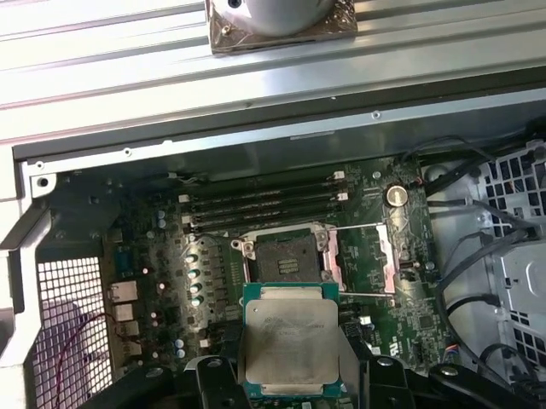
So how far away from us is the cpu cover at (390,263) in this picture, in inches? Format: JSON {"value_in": 12.8}
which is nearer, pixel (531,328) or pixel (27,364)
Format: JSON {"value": "pixel (27,364)"}
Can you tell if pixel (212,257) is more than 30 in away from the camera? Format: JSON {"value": false}
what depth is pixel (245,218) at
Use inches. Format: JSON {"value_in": 13.0}
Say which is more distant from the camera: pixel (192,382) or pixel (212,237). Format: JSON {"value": "pixel (212,237)"}
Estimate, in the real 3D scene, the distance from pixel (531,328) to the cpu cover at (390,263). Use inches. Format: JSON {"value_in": 5.2}
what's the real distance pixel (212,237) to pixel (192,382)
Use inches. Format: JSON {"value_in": 9.0}
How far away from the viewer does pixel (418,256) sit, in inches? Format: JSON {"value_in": 12.8}
